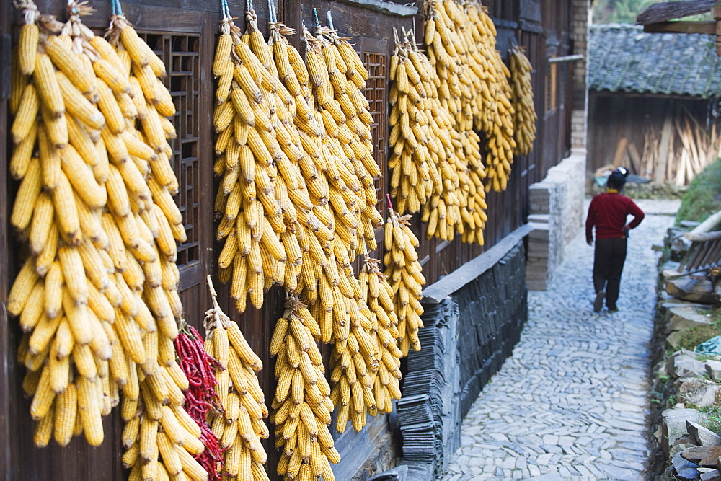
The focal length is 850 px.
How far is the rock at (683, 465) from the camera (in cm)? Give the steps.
Endpoints: (672, 458), (698, 479)
Actual size: about 20.7 cm
Apparent size = sqrt((698 - 672)^2 + (479 - 458)^2) = 33 px
Depth = focal length * actual size / apparent size = 850 * 20.7 / 33 = 533.2 cm
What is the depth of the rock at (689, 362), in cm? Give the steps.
Endpoints: (666, 365), (705, 365)
Actual size: about 34.7 cm
Apparent size = 705 - 666 = 39 px
Depth = focal length * actual size / apparent size = 850 * 34.7 / 39 = 756.3 cm
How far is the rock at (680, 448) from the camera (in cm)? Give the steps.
Endpoints: (668, 456), (694, 442)
Actual size: about 21.0 cm
Apparent size = sqrt((694 - 668)^2 + (456 - 442)^2) = 30 px
Depth = focal length * actual size / apparent size = 850 * 21.0 / 30 = 595.0 cm
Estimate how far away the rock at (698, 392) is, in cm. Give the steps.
Endpoints: (677, 391), (719, 391)
Actual size: about 33.4 cm
Apparent size = 719 - 677 = 42 px
Depth = focal length * actual size / apparent size = 850 * 33.4 / 42 = 676.0 cm
